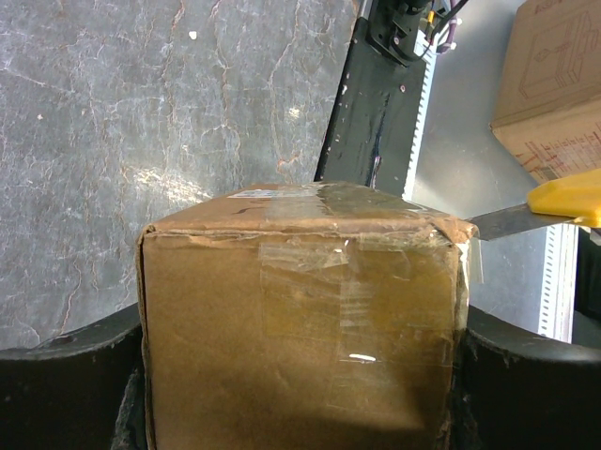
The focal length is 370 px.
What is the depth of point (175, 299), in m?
0.077
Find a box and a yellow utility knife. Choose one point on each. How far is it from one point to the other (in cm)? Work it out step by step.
Box: pixel (303, 308), depth ≈ 7.8 cm
Yellow utility knife: pixel (570, 199), depth ≈ 7.2 cm
Offset in the image plane ≈ 5.7 cm
Depth offset = 7.8 − 7.2 = 0.6 cm
Distance = √(offset in the image plane² + depth offset²) = √(5.7² + 0.6²) = 5.7 cm
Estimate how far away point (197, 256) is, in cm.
7.6
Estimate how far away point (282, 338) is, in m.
0.079
